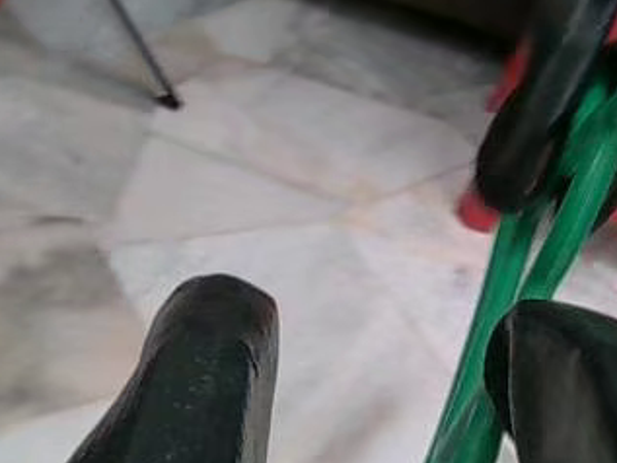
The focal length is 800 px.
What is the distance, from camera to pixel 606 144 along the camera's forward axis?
0.154 metres

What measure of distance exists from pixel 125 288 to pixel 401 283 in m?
0.359

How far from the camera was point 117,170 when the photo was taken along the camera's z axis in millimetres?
1116

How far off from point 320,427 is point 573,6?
79.1cm

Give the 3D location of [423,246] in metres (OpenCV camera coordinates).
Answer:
(0.162, 0.021, 1.102)

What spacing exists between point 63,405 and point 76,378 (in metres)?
0.036

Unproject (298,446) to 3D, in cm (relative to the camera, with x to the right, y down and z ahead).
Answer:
(-1.0, 24.5, 88.7)

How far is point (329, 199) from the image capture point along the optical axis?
3.728 feet

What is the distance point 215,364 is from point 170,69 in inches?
49.12

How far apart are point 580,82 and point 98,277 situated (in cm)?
89.8

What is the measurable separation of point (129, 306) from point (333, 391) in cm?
27.2

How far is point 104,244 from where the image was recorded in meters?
1.030

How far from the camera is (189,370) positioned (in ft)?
0.230

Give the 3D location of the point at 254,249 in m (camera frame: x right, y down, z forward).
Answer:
(-0.071, 0.025, 1.056)

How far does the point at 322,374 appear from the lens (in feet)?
3.116

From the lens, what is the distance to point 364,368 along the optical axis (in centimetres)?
96.1

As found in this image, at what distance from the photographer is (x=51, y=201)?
106.4 cm

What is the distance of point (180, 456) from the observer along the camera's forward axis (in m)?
0.061
